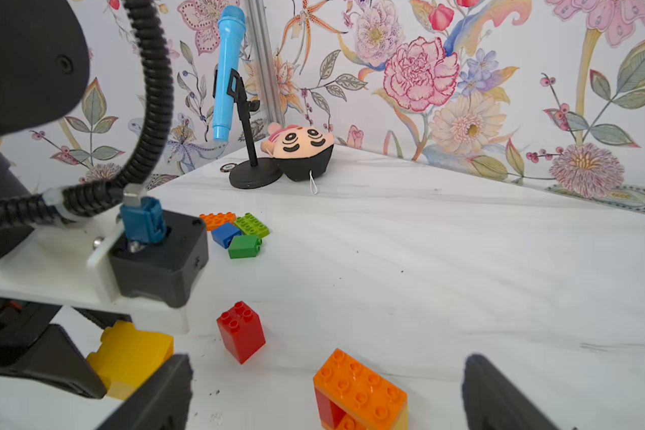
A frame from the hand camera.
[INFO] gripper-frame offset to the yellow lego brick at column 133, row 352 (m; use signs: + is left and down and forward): [+0.118, +0.087, +0.078]
